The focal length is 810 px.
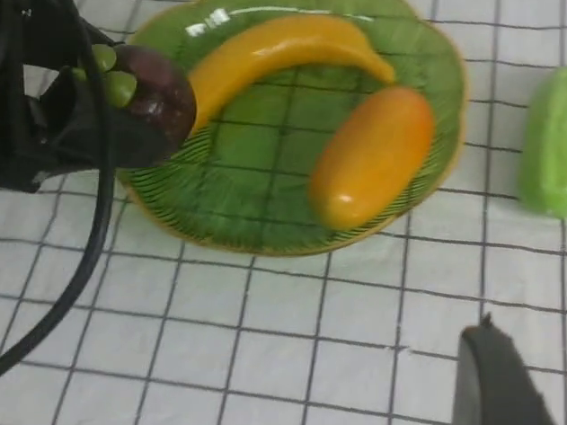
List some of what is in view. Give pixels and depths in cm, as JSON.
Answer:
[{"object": "mangosteen", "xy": [155, 103], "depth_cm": 41.0}]

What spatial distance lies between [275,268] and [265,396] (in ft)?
0.281

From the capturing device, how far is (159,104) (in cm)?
41.2

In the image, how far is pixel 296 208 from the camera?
556 mm

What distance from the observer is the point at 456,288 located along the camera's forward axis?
1.695ft

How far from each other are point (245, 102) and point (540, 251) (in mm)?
235

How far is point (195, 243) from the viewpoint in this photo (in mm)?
506

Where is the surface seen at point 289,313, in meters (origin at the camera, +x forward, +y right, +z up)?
(0.513, 0.004, -0.063)

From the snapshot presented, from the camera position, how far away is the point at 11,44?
1.132 ft

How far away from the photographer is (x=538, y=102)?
0.551m

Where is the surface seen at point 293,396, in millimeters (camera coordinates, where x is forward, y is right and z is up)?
(483, 6, -108)

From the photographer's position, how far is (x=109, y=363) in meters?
0.501

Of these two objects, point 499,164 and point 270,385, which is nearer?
point 270,385

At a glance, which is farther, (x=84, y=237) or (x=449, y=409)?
(x=84, y=237)

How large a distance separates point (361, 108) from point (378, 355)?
15.7 cm

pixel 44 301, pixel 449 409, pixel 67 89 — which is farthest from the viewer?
pixel 44 301

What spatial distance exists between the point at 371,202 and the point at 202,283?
0.398 ft

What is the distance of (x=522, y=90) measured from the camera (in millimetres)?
603
